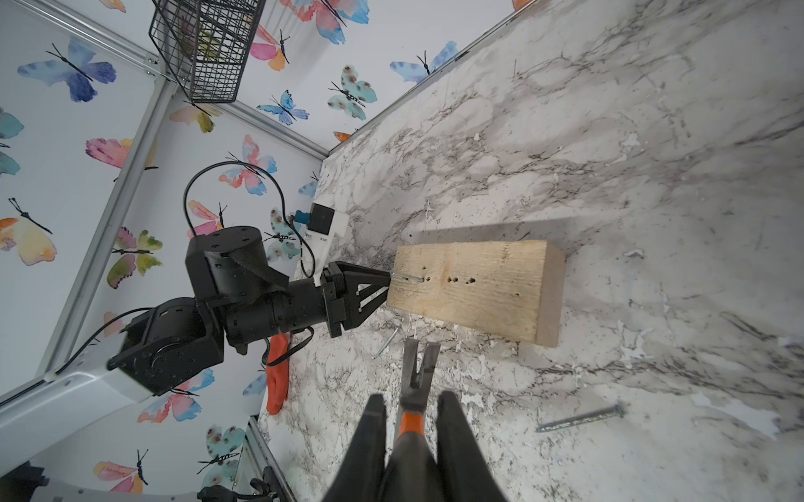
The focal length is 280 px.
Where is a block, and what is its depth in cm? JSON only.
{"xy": [478, 291], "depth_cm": 25.8}
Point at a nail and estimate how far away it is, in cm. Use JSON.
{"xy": [408, 277], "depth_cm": 33.9}
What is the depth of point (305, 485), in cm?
47.9
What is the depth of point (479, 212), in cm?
34.0
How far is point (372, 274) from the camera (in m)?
0.38
